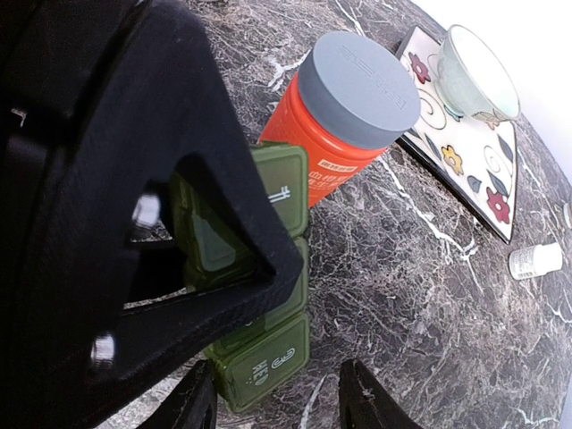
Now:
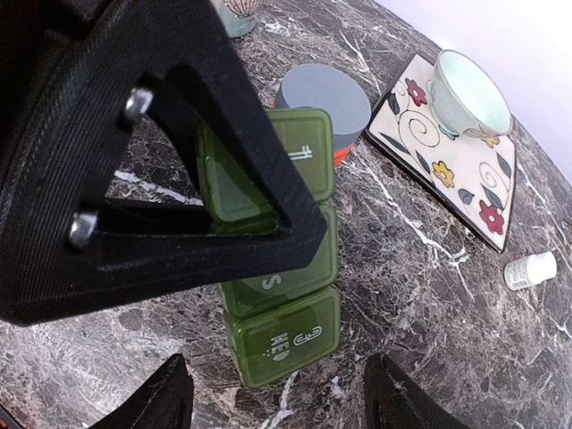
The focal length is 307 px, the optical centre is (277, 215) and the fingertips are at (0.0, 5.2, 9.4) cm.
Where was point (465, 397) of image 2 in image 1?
[476, 393]
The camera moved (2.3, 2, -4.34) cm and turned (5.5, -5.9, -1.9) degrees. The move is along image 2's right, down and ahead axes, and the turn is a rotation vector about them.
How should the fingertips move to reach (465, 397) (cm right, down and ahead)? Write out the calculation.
Same point in image 1: (476, 393)
Lens distortion: too large to triangulate
Estimated depth: about 22.0 cm
Right of the camera: about 18.0 cm
Down from the camera: about 17.5 cm
Offset = (right, down, depth) - fingertips = (18.0, 17.5, 22.0) - (0.0, 5.2, 9.4) = (18.0, 12.3, 12.6) cm
If I closed now, would that point be between the fingertips? no
